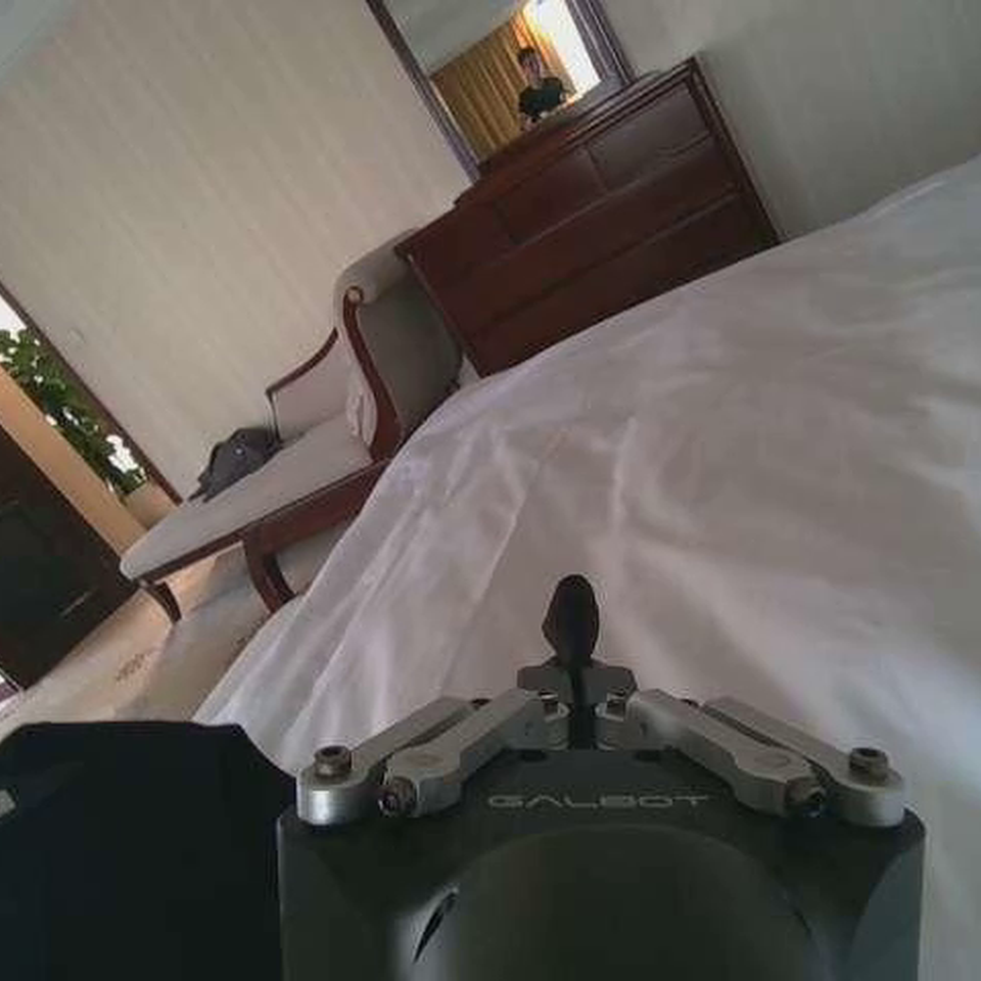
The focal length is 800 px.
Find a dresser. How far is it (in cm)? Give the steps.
Location: (626, 199)
Edge pixels: (425, 290), (734, 148)
Span in pixels = sqrt((734 - 425)^2 + (290 - 148)^2) = 340 px
True span: about 114.1 cm
Distance from the camera = focal length * true span / span in pixels = 800 * 114.1 / 340 = 268.5 cm
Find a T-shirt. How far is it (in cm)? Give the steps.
Location: (534, 101)
Edge pixels: (520, 112), (560, 84)
Span in pixels = sqrt((560 - 520)^2 + (112 - 84)^2) = 49 px
True span: about 17.1 cm
Distance from the camera = focal length * true span / span in pixels = 800 * 17.1 / 49 = 279.2 cm
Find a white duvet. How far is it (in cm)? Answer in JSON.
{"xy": [865, 481], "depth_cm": 52.6}
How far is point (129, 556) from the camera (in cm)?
365.9
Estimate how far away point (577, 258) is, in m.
2.696
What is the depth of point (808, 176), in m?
2.829
